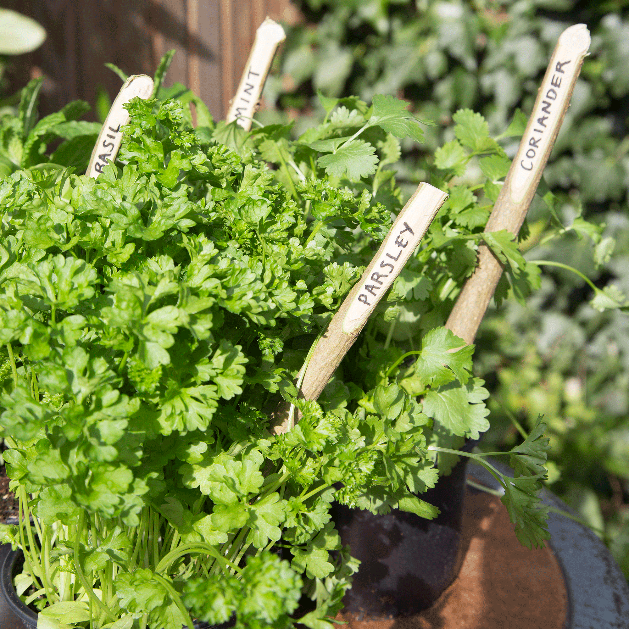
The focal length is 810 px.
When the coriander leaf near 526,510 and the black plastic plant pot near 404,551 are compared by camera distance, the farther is the black plastic plant pot.
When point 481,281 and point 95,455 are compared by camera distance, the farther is point 481,281.
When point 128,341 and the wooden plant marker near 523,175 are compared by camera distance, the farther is the wooden plant marker near 523,175.
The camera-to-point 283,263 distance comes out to 38 centimetres.
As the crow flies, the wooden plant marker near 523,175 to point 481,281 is 6 centimetres.
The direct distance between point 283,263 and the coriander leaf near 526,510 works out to 17 centimetres.
